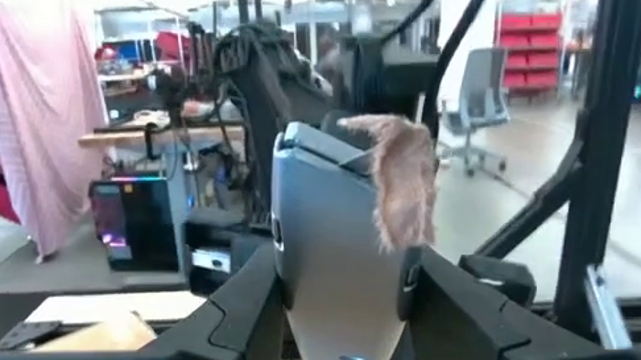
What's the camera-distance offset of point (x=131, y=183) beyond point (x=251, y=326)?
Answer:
The depth offset of point (x=131, y=183) relative to point (x=251, y=326) is 6.9 ft.
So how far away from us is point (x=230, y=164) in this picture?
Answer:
The range from the camera to point (x=230, y=164) is 8.5 ft.
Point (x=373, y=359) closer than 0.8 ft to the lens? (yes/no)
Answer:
Yes.
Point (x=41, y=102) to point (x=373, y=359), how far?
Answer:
The vector from point (x=41, y=102) to point (x=373, y=359) has a length of 10.2 ft.
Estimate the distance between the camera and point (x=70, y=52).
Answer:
Point (x=70, y=52) lies at roughly 9.7 ft from the camera.
